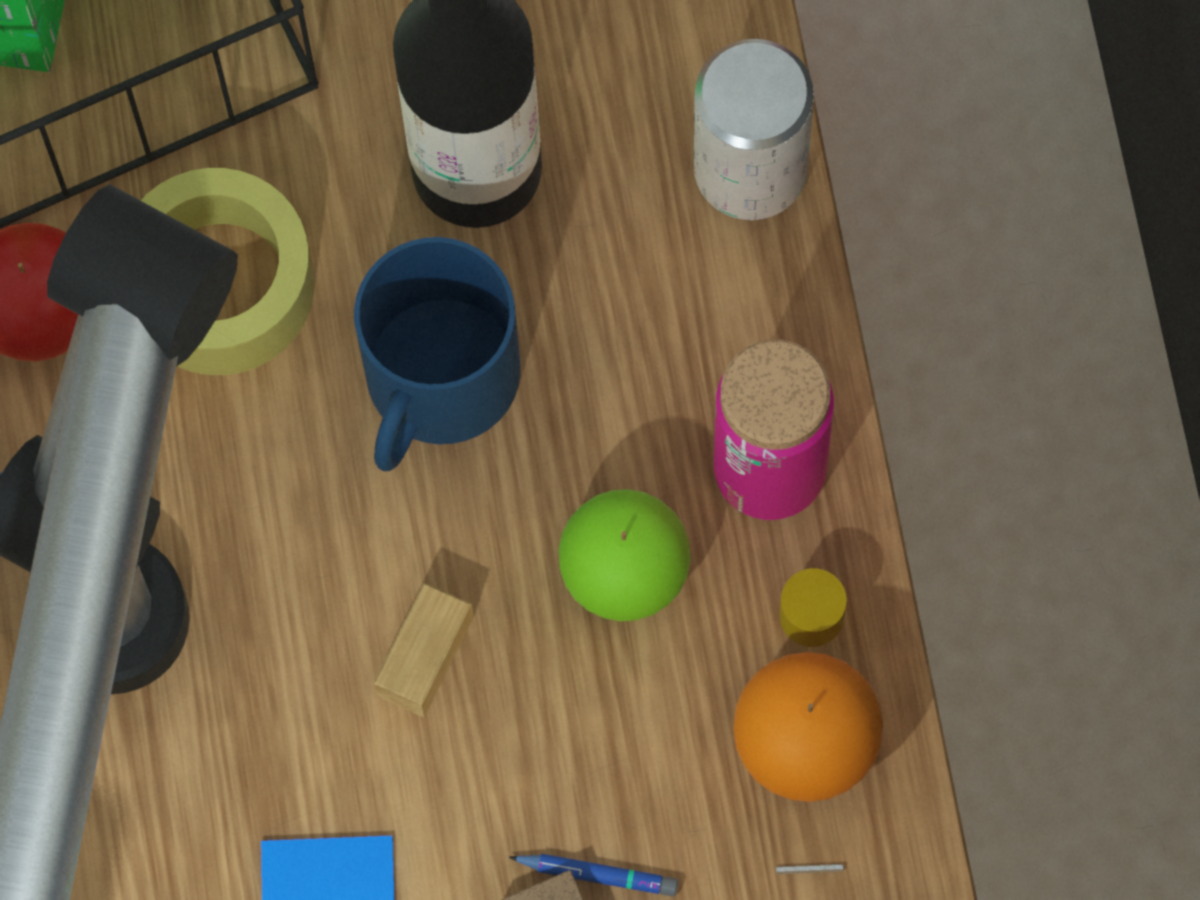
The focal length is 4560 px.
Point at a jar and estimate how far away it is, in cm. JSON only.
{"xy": [772, 429], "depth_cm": 244.6}
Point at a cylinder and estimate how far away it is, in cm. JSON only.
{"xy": [812, 607], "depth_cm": 253.1}
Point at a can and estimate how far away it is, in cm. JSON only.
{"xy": [752, 128], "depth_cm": 252.2}
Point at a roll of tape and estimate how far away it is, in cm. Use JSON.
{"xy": [277, 227], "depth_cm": 258.8}
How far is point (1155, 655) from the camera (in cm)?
322.2
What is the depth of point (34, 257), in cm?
256.0
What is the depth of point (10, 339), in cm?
256.5
